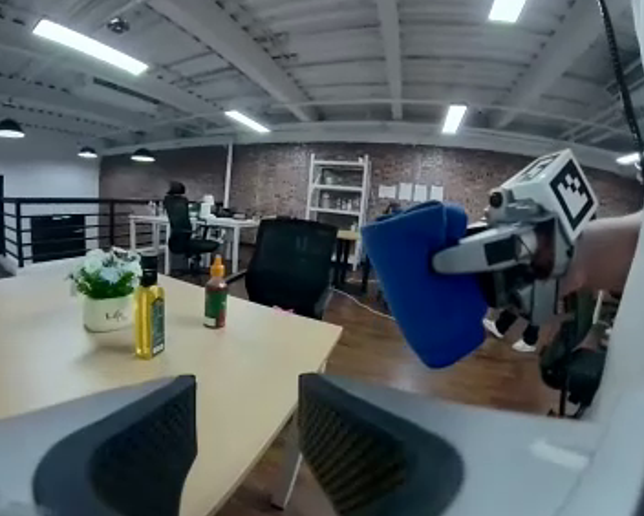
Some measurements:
Measure the straight-line distance from the spot at (x=101, y=15) to the spot at (x=150, y=2). Use metres.
Answer: about 1.00m
Does the spot at (x=63, y=171) appear closer to the camera than the spot at (x=101, y=15) in this picture?
Answer: no
i need the depth for the spot at (x=429, y=46)
Use metres.
Answer: about 2.73m
Find the depth of the spot at (x=330, y=209). Use metres.
Answer: about 5.01m
Between the spot at (x=32, y=114) and the spot at (x=63, y=171), what's the distance in metres?
Answer: about 1.36m
Which of these two is further from the camera: the spot at (x=10, y=308), the spot at (x=150, y=2)?
Answer: the spot at (x=150, y=2)
Find the depth of the spot at (x=32, y=114). Use metres.
Answer: about 2.93m
If you stretched a string from the spot at (x=10, y=308) straight to the spot at (x=330, y=209), how long would it be in metres?
Answer: about 4.80m
